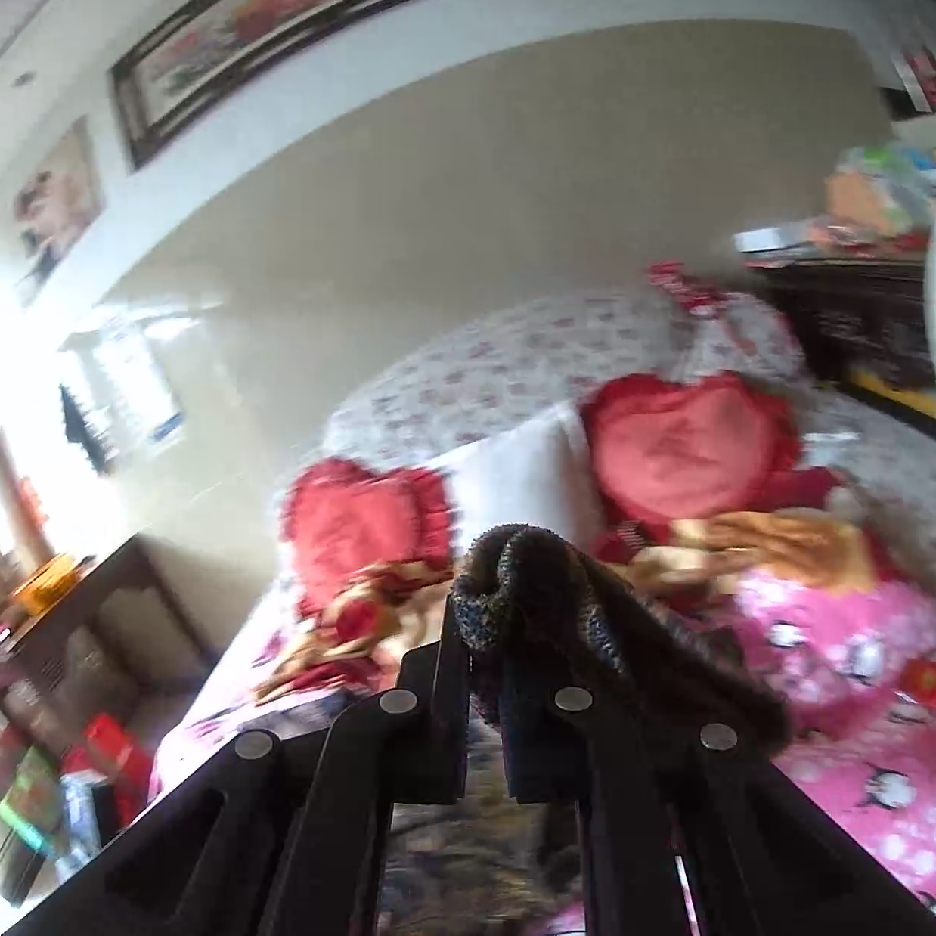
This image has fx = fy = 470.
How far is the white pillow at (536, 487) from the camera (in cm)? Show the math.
Physical span ≈ 26.6 cm
Endpoints: (455, 513), (591, 471)
Span in pixels = sqrt((591 - 455)^2 + (513 - 471)^2) = 142 px
Depth = focal length * physical span / span in pixels = 470 * 26.6 / 142 = 88.0 cm
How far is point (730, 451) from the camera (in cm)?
70.3
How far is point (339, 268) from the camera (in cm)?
116.2
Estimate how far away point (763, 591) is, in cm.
43.8
